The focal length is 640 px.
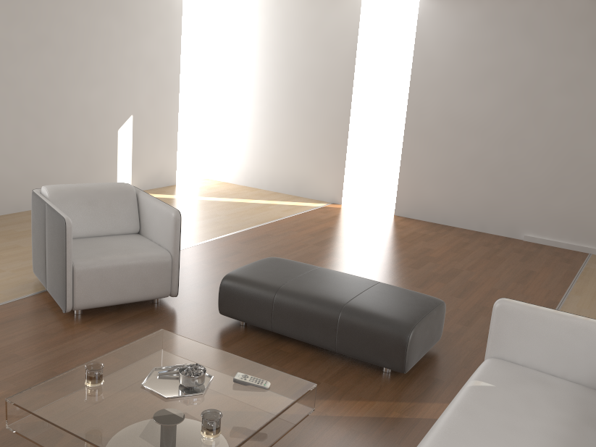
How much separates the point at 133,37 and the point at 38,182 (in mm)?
2039

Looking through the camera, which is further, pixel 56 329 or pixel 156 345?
pixel 56 329

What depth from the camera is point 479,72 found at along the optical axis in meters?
6.94

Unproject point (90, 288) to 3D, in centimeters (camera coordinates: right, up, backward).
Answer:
(-129, -41, -397)

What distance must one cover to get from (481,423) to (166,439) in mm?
1178

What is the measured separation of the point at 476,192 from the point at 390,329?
160 inches

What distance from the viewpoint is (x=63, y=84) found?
6594 mm

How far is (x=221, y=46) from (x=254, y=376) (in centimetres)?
653

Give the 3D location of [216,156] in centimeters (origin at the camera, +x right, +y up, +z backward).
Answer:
(-113, 93, -891)

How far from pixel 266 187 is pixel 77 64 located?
292 centimetres

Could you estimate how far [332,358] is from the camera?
3776 mm

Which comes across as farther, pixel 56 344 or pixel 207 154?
pixel 207 154

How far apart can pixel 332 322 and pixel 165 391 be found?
4.18ft

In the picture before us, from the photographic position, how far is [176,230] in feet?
13.8

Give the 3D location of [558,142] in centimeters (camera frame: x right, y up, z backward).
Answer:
(268, 84, -667)

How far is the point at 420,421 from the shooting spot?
318 cm

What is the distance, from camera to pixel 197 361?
2937mm

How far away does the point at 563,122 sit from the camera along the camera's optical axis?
6.61 meters

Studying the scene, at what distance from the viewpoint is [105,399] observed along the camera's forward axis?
2.55 meters

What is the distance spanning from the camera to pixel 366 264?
5672 millimetres

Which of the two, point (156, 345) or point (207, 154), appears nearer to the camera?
point (156, 345)

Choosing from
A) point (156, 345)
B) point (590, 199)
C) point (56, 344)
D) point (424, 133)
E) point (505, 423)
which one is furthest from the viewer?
point (424, 133)

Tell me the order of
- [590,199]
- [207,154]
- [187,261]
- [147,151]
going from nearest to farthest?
1. [187,261]
2. [590,199]
3. [147,151]
4. [207,154]
